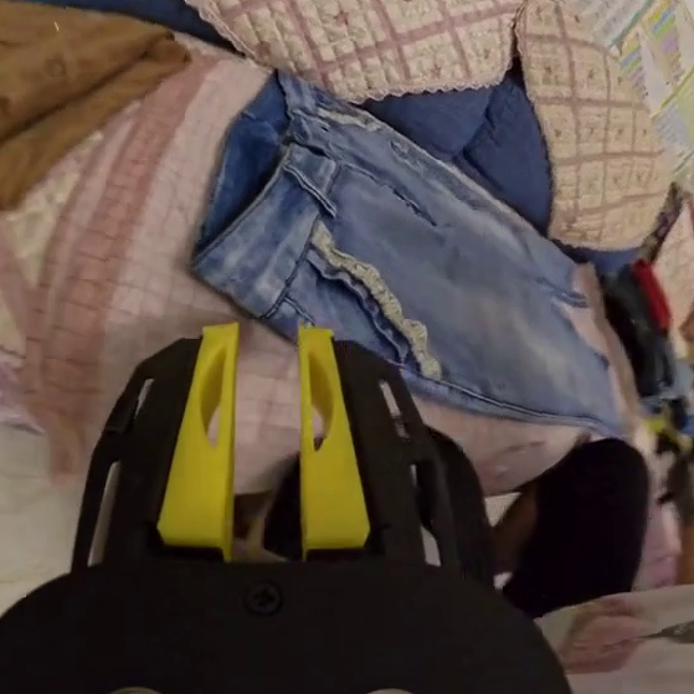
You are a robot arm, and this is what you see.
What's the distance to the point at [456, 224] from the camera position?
Approximately 77.9 centimetres.
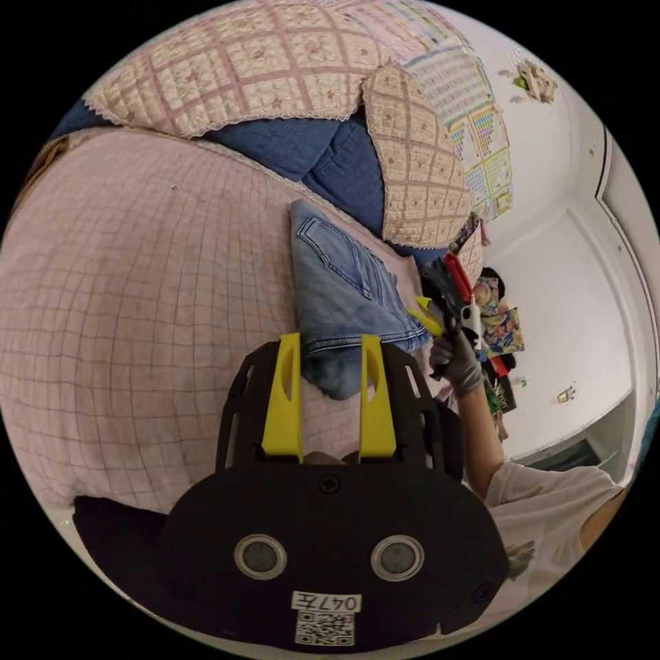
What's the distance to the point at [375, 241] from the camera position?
Approximately 97.0 centimetres.
